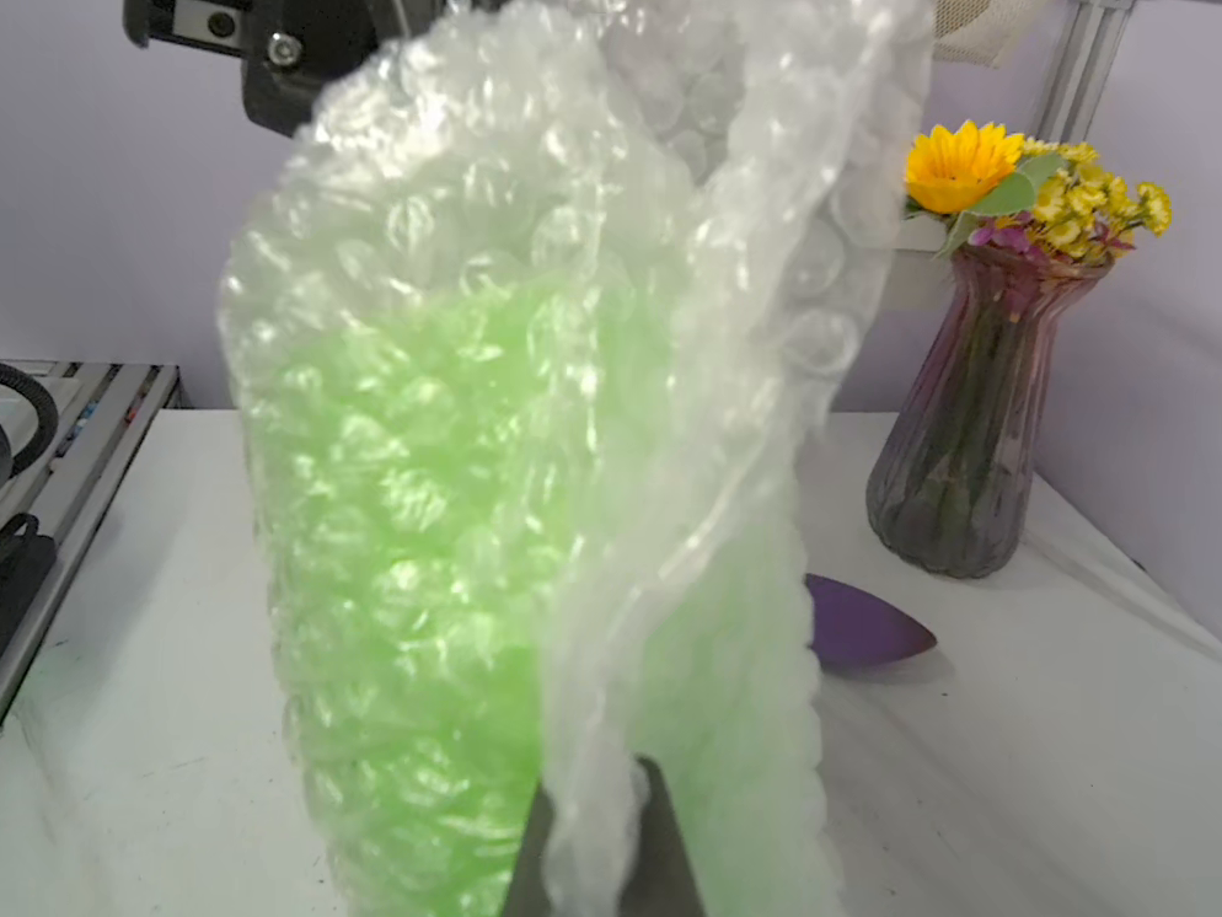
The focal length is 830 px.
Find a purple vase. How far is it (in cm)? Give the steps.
Position in the image: (954, 466)
Opposite edges: (925, 569), (1027, 257)
Apparent size = sqrt((1027 - 925)^2 + (569 - 257)^2) = 328 px
True size ≈ 21.2 cm
Depth = focal length * true size / apparent size = 830 * 21.2 / 328 = 53.6 cm
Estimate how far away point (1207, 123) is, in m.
0.599
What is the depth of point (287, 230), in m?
0.101
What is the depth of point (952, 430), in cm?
55.1
